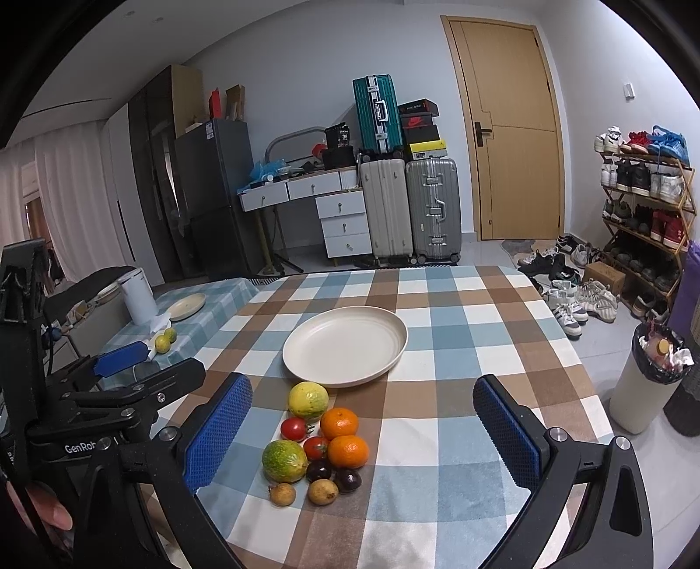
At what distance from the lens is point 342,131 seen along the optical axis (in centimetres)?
159.1

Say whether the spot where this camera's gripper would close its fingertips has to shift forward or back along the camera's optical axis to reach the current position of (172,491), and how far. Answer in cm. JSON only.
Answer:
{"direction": "back", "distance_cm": 8.7}

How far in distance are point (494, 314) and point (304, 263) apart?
6.619 feet

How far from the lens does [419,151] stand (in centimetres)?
164.3

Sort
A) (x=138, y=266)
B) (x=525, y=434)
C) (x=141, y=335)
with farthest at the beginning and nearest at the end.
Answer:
(x=138, y=266) → (x=141, y=335) → (x=525, y=434)

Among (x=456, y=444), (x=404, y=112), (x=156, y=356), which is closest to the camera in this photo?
(x=456, y=444)

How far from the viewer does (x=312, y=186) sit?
1.776 meters

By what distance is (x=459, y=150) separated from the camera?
1.892 m

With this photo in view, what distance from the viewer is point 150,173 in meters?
1.868

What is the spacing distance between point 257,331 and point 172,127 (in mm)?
2571

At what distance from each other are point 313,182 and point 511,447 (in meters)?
1.965

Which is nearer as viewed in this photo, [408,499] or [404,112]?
[408,499]

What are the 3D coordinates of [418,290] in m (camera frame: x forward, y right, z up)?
(0.580, 0.122, 0.027)

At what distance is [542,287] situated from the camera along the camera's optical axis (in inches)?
47.52

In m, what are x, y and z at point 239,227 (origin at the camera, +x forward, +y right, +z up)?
(1.988, -1.020, 0.623)

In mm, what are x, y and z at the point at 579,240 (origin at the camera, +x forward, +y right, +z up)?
(1758, 1927, 558)

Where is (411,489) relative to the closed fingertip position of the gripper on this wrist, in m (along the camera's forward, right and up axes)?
(0.083, 0.046, -0.145)

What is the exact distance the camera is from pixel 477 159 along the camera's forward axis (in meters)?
1.900

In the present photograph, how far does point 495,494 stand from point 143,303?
129.9 centimetres

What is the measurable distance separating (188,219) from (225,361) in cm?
236.3

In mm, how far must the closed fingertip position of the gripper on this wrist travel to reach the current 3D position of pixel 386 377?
246

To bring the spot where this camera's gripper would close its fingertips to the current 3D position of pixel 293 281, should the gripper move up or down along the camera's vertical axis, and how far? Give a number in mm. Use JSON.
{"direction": "up", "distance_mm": 97}

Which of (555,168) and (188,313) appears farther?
(555,168)

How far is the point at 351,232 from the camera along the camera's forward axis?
1.913m

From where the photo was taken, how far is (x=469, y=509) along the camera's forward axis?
17.9 cm

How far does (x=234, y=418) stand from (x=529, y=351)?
0.400 metres

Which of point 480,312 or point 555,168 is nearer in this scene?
point 480,312
